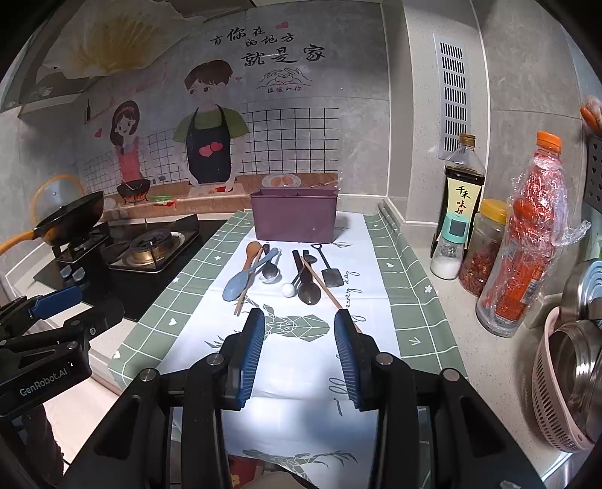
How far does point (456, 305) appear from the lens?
31.2 cm

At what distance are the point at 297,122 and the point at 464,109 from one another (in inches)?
17.13

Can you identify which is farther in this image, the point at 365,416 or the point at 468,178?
the point at 468,178

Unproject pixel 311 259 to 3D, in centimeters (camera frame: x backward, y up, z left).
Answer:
(-44.9, -0.8, -2.2)

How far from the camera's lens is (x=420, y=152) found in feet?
1.286

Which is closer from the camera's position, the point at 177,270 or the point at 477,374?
the point at 477,374

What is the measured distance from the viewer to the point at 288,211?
48.3 cm

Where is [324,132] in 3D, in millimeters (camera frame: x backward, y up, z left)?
(-574, 339, -66)

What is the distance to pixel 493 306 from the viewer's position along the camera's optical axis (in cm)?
24.2

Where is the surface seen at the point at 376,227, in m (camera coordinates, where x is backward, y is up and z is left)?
(-0.576, 0.073, -0.199)

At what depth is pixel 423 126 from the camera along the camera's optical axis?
1.193 feet

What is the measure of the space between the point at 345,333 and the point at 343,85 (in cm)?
64.1

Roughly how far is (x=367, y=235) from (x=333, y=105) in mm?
367

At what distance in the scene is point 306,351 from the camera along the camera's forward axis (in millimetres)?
267

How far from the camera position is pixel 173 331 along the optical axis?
0.289m

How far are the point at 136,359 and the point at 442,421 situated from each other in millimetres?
336

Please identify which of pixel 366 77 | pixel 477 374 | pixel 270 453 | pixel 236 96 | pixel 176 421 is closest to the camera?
pixel 270 453

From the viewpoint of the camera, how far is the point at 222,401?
0.064 meters

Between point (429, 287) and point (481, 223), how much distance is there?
0.485ft

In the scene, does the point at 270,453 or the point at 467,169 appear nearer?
the point at 270,453

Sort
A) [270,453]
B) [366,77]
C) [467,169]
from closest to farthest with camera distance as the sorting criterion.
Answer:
[270,453]
[467,169]
[366,77]

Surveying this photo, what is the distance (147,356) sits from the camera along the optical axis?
0.794ft

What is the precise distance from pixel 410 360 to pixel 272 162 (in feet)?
1.977
